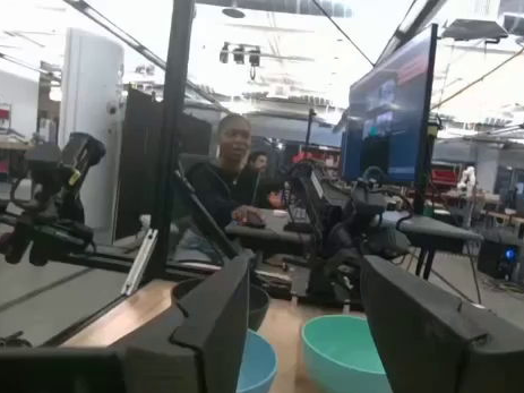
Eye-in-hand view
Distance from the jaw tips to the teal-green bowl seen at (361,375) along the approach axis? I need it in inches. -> 8.0 in.
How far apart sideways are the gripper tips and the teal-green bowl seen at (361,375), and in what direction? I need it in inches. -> 3.4 in right.
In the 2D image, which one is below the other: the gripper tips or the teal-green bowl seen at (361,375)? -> The teal-green bowl seen at (361,375).
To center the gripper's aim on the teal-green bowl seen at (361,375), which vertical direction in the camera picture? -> Down.
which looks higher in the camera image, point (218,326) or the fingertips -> The fingertips.
